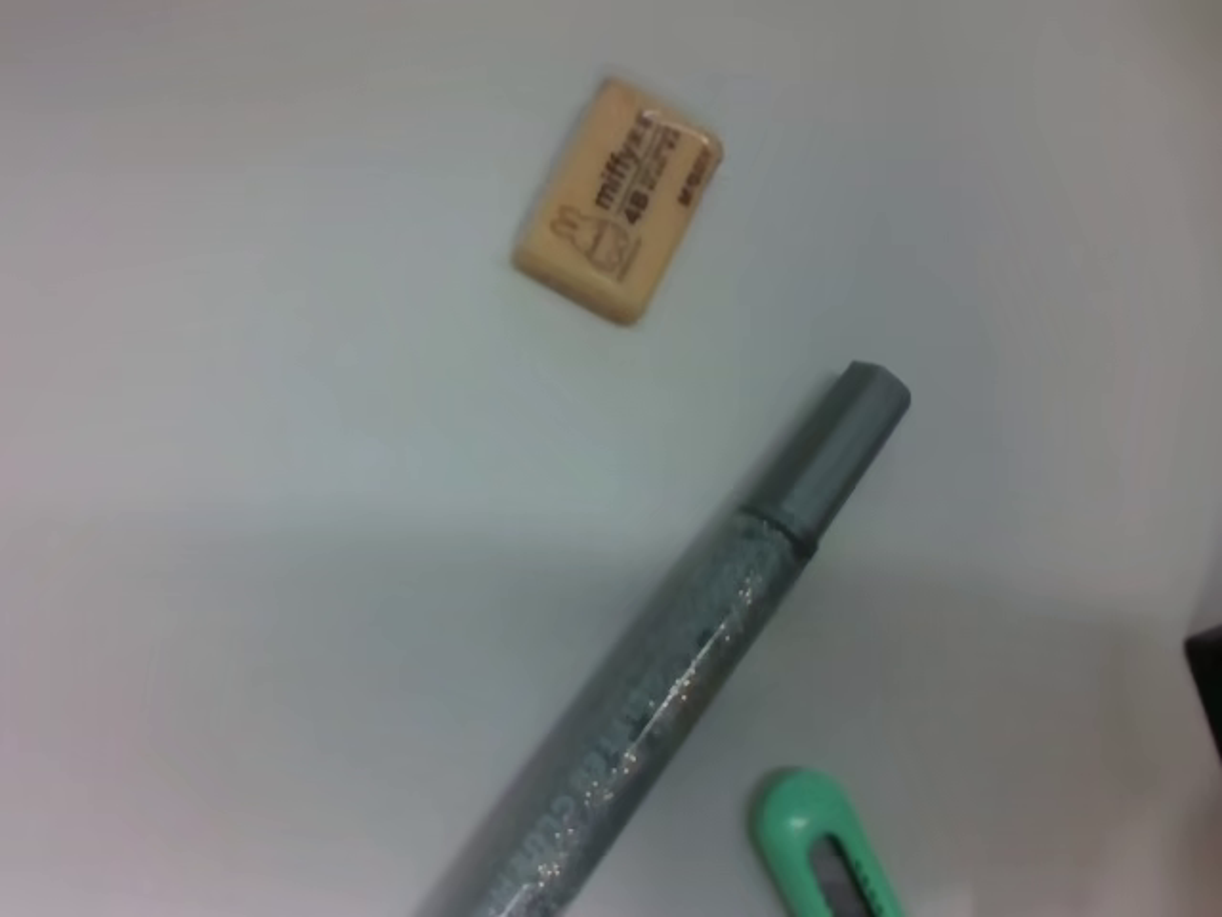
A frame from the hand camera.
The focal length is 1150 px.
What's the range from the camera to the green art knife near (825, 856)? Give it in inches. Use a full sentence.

The depth of the green art knife near (825, 856) is 7.0 inches.

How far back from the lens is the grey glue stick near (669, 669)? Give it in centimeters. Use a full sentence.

The camera is separated from the grey glue stick near (669, 669) by 17.0 centimeters.

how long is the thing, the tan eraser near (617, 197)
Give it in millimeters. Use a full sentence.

Along its longest axis, the tan eraser near (617, 197) measures 34 millimeters.

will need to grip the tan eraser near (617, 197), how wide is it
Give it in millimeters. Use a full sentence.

The true width of the tan eraser near (617, 197) is 23 millimeters.

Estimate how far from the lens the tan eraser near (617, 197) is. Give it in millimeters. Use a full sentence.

The distance between the lens and the tan eraser near (617, 197) is 178 millimeters.

